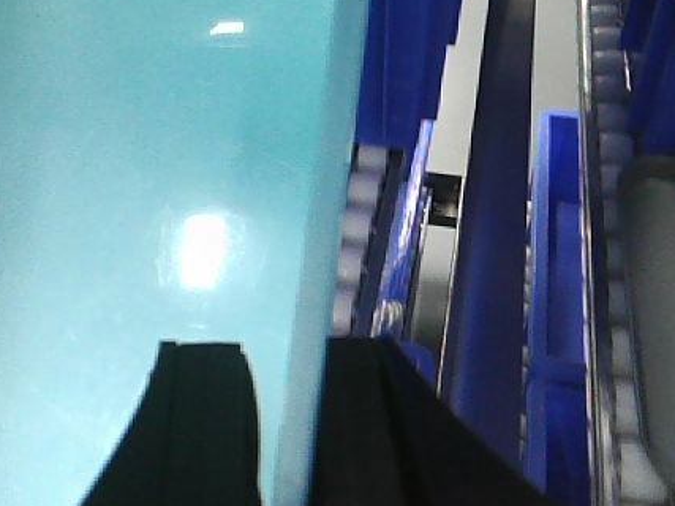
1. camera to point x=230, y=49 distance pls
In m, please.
Somewhere near 0.221 metres.
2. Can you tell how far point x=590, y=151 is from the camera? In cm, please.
That's 60.1 centimetres.
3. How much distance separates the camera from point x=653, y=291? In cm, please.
The depth is 50.0 centimetres.
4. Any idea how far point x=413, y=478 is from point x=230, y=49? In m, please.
About 0.162 metres, straight-line.
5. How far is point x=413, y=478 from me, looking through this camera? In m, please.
I'd say 0.088 metres.
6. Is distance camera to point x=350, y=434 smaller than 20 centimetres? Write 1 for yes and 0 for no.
1
